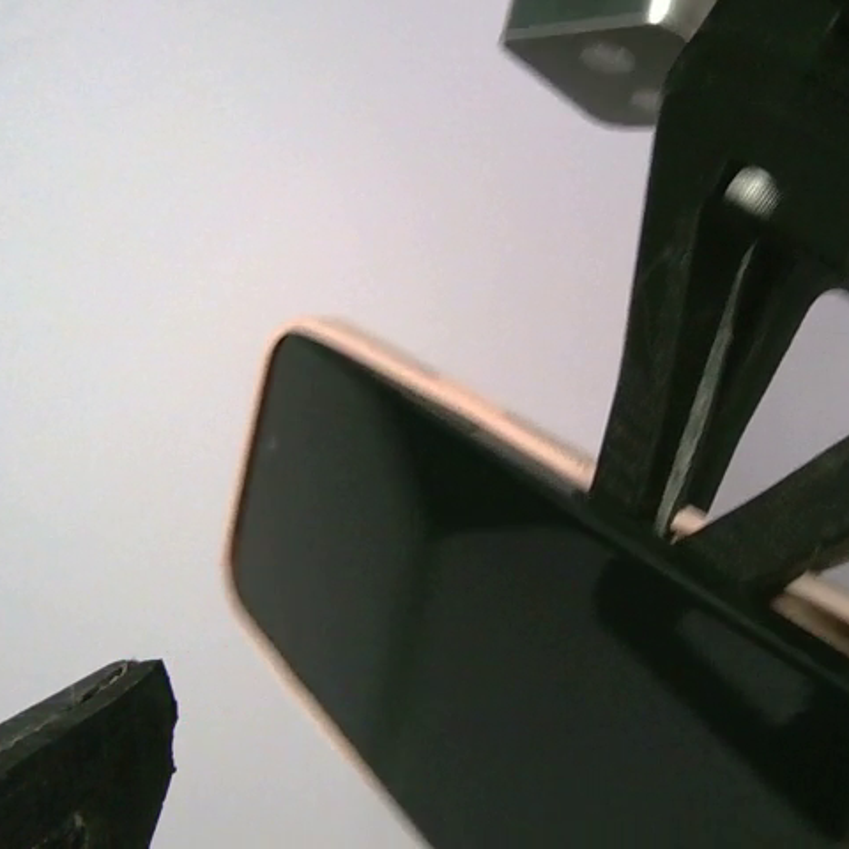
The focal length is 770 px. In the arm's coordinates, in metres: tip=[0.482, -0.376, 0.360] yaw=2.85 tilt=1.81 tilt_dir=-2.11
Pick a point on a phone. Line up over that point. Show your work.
Phone: at (563, 703)
Spot straight below the gripper: below the image
Offset right in the image ≈ -0.003 m
Offset up in the image ≈ 0.018 m
Image right, in the arm's axes = (cos(yaw), sin(yaw)) = (cos(2.85), sin(2.85)) = (-0.958, 0.287)
Image up, in the arm's axes = (-sin(yaw), cos(yaw)) = (-0.287, -0.958)
Move = offset right × image right + offset up × image up = -0.003 × (-0.958, 0.287) + 0.018 × (-0.287, -0.958) = (-0.002, -0.018) m
New position = tip + move = (0.482, -0.376) + (-0.002, -0.018) = (0.480, -0.394) m
Distance to move = √((-0.002)² + (-0.018)²) = 0.018 m
Lined up to begin with (within 0.02 m)? 0.018 < 0.02, so yes
